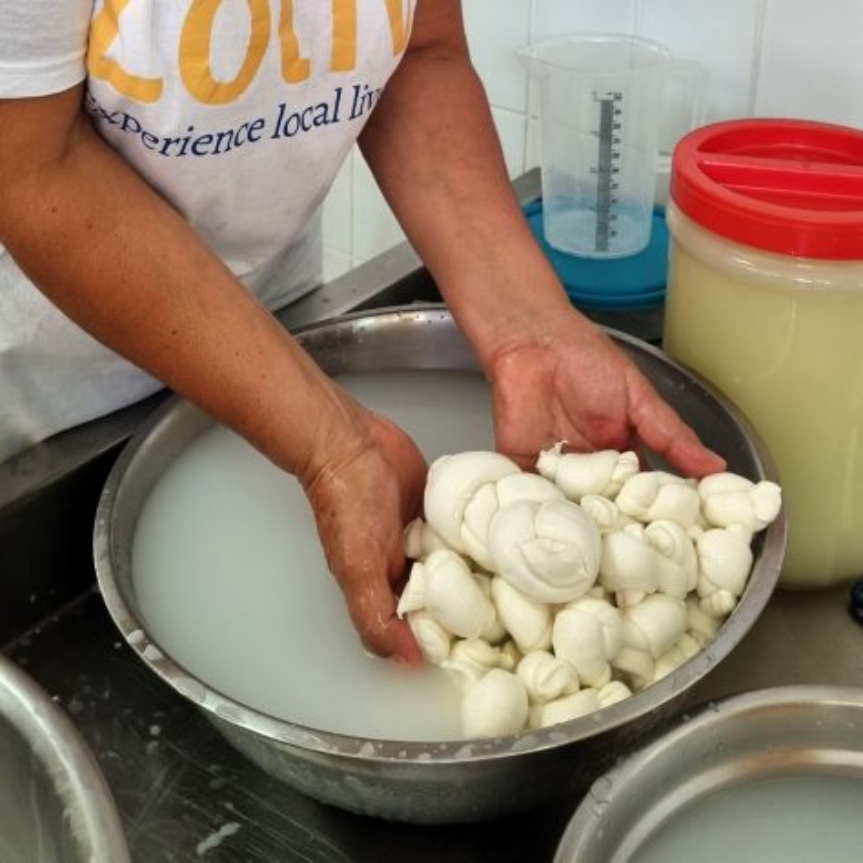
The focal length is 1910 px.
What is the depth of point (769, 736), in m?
1.041
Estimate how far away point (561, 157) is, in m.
1.654
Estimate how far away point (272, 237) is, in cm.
134.3
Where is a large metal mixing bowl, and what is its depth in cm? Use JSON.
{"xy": [401, 760], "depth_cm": 99.0}
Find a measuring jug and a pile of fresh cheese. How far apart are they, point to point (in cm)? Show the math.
Measuring jug: pixel (605, 135), depth: about 161.1 cm
Pile of fresh cheese: pixel (570, 579), depth: about 106.9 cm
Gap in the image plane: about 33.9 cm
Depth gap = 161.1 - 106.9 = 54.2 cm
Total distance = sqrt(gap in the image plane^2 + depth gap^2) = sqrt(33.9^2 + 54.2^2) = 63.9 cm
